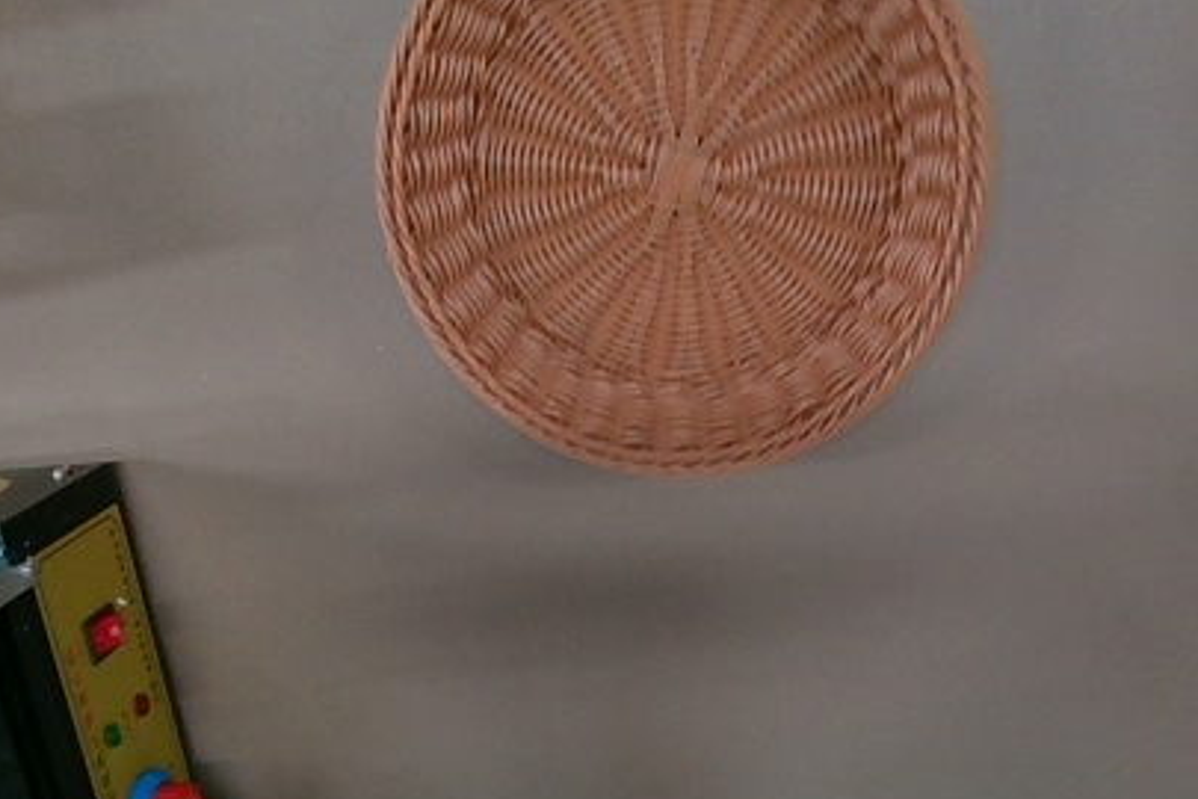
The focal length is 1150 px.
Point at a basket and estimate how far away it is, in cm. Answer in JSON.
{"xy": [681, 137], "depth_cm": 58.5}
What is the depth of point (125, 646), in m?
0.67
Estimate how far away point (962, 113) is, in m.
0.53
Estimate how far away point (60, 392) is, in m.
0.67
